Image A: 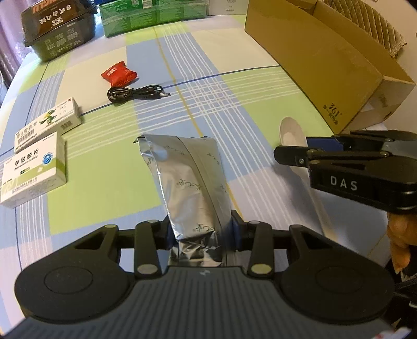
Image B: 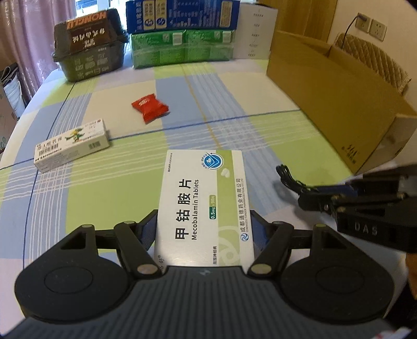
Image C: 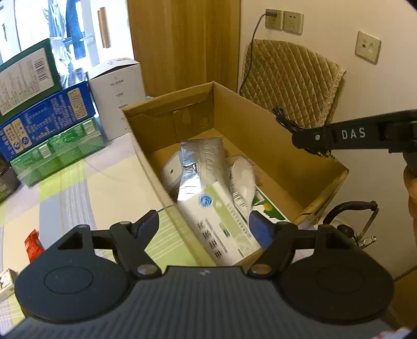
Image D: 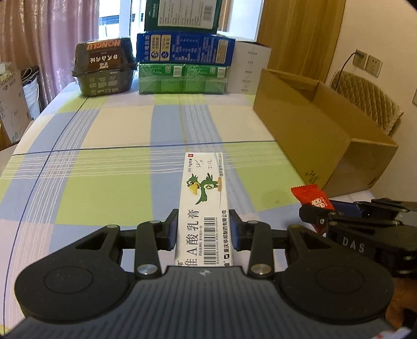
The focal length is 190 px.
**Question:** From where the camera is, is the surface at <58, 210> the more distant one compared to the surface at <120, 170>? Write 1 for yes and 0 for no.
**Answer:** 0

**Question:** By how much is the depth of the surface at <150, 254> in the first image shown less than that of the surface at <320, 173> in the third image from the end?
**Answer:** 0.184 m

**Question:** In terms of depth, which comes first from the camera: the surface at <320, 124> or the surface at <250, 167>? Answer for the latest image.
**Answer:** the surface at <320, 124>

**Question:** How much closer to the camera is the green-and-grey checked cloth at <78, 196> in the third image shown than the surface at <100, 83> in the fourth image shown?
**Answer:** 0.121 m

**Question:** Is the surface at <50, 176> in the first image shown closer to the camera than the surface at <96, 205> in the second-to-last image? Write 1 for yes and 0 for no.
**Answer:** 1

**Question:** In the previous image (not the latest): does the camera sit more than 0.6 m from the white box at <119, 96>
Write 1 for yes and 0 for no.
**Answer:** 0

